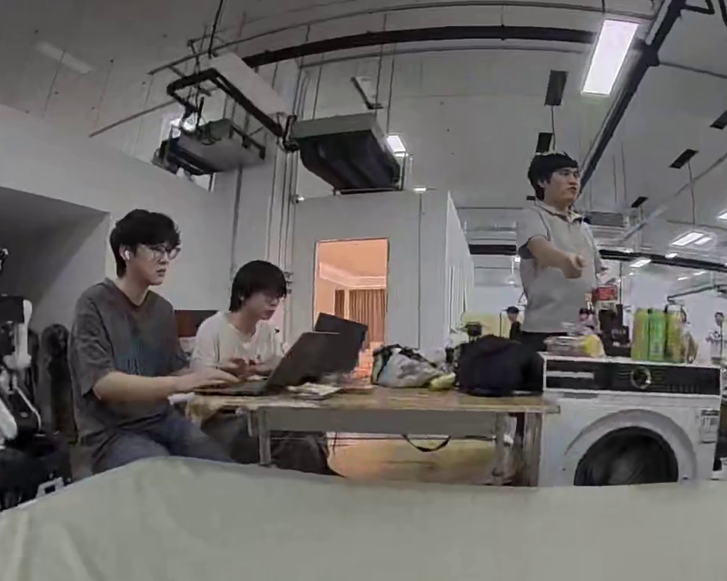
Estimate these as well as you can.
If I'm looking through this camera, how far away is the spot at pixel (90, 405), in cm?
124.9 centimetres.
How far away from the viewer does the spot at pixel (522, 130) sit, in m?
7.509 metres.
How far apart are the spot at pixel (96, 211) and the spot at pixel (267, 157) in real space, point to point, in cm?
264.7 centimetres.
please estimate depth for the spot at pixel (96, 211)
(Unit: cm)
441.1 centimetres.
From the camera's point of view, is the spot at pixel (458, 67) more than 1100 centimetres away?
No.
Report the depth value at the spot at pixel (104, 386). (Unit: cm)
121.4 centimetres.
